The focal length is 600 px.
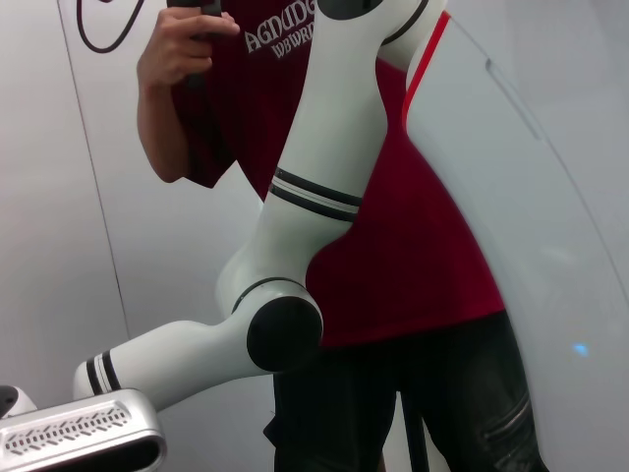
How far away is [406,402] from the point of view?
3.293 feet

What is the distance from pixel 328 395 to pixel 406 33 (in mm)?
642

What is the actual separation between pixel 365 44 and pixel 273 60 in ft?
1.193

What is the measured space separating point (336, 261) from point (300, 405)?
251mm

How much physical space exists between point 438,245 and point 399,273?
0.070m

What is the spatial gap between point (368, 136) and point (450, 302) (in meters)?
0.488

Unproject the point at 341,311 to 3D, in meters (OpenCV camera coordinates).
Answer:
(0.051, 0.111, 0.915)

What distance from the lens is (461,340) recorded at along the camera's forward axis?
3.019ft

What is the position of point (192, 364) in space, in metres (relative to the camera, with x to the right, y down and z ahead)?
(-0.090, 0.098, 0.469)

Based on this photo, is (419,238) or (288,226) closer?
(288,226)

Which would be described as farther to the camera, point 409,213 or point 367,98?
point 409,213

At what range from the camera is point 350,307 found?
0.909 m

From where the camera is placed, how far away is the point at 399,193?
0.820 meters

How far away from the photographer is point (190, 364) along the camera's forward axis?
468mm

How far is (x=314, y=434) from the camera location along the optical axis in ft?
3.150

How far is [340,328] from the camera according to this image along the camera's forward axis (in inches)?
36.42

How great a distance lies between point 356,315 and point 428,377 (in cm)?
16.1

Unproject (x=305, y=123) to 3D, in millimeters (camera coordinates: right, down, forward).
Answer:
(-2, -90, 468)

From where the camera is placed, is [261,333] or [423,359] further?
[423,359]

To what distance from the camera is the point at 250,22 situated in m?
0.771

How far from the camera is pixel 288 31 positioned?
766mm
